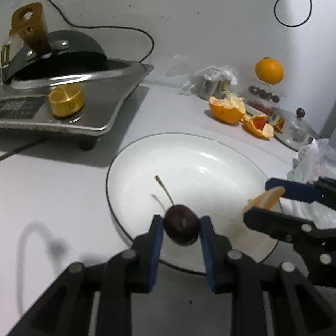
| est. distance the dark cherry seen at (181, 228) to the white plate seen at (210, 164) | 141 millimetres. |
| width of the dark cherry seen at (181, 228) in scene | 28 millimetres. |
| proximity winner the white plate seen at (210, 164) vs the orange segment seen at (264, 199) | The orange segment. |
